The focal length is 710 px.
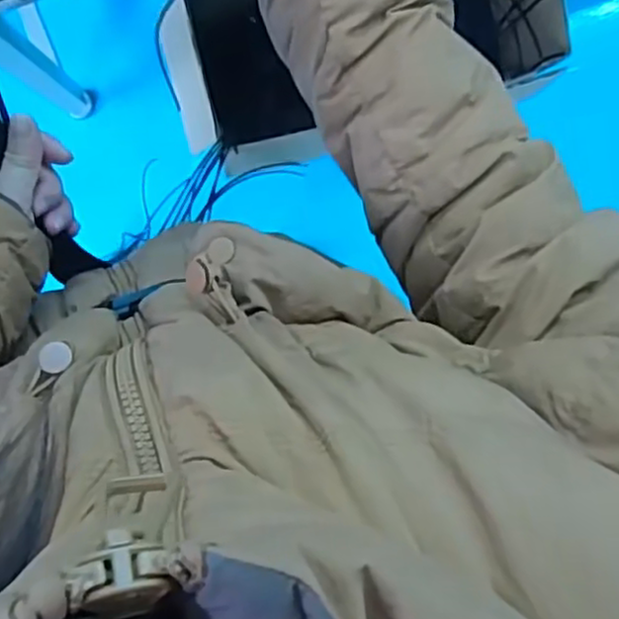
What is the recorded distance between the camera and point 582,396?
0.28 meters

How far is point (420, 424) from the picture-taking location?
0.24 m

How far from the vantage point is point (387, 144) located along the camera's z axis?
0.39 m

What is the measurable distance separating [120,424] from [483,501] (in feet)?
0.37

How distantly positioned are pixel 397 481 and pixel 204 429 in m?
0.06

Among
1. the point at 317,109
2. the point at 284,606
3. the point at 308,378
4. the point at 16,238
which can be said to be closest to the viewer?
the point at 284,606

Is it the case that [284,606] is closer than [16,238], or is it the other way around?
[284,606]

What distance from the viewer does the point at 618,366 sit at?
278 mm

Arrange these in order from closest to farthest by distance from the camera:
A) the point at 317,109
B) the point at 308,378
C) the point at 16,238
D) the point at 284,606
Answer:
the point at 284,606
the point at 308,378
the point at 16,238
the point at 317,109

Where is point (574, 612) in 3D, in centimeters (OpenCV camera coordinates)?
(6.3, 7.4, 18.6)

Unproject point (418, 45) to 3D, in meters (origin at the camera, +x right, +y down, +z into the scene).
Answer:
(0.057, -0.143, 0.387)

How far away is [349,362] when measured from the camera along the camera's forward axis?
28.2 cm

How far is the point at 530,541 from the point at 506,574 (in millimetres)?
14

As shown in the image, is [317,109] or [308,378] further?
[317,109]

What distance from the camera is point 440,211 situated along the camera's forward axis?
38.2 centimetres

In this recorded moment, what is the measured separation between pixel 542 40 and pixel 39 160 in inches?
36.96

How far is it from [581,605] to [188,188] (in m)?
0.86

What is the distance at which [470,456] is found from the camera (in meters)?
0.23

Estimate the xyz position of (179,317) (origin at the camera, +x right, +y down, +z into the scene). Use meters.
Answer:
(-0.054, 0.003, 0.284)

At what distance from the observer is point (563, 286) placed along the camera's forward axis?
35.3 centimetres

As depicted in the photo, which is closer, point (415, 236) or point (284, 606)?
point (284, 606)

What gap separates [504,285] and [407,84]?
120 millimetres

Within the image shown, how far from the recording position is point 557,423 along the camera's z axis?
0.28m
